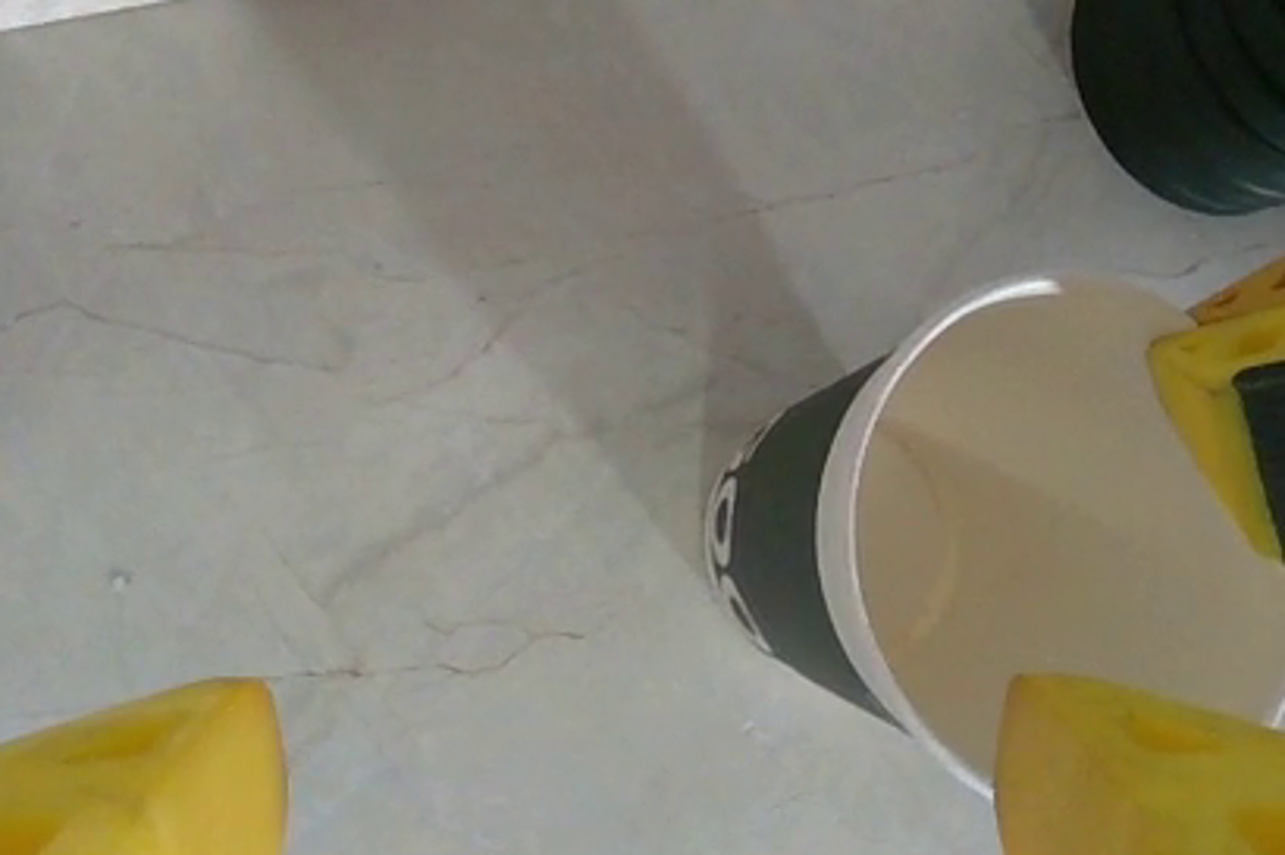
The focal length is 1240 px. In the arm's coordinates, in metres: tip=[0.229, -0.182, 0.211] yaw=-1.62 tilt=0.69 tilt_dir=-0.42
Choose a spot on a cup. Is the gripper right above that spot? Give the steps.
Cup: pixel (1051, 555)
Going straight down, the gripper lands at: (383, 588)
Offset right in the picture ≈ 0.135 m
Offset up in the picture ≈ 0.007 m
Picture right, in the arm's axes = (cos(yaw), sin(yaw)) = (cos(-1.62), sin(-1.62)) = (-0.049, -0.999)
Picture up, in the arm's axes = (-sin(yaw), cos(yaw)) = (0.999, -0.049)
Move = offset right × picture right + offset up × picture up = 0.135 × (-0.049, -0.999) + 0.007 × (0.999, -0.049) = (0.000, -0.135) m
Target = tip + move = (0.229, -0.182) + (0.000, -0.135) = (0.229, -0.317) m
Distance to move = √(0.000² + (-0.135)²) = 0.135 m
Lined up (within 0.02 m)? 0.135 ≥ 0.02, so no
